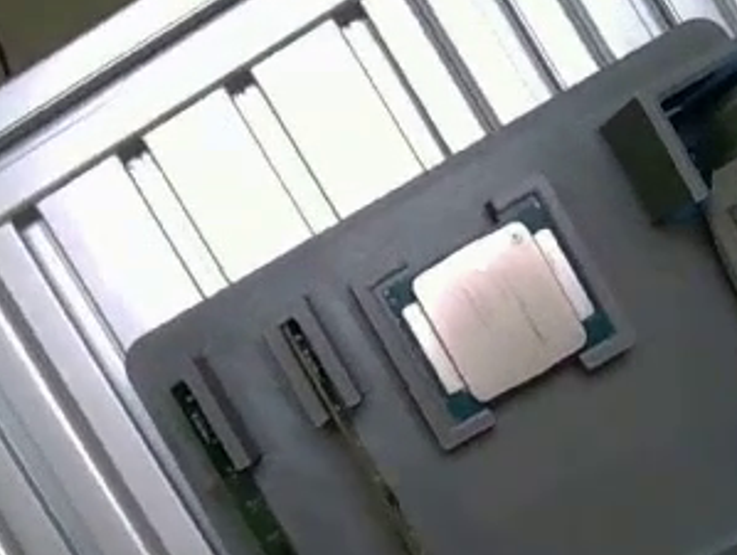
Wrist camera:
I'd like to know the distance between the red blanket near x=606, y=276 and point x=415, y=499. This image doesn't seem to have a red blanket in it.
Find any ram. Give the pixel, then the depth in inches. x=267, y=538, 11.2 inches
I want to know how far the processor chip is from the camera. about 11.1 inches
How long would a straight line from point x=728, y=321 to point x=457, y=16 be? about 4.9 inches
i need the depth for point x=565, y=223 about 11.3 inches
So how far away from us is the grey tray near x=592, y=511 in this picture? about 11.5 inches
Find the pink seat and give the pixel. I can't spot any pink seat.
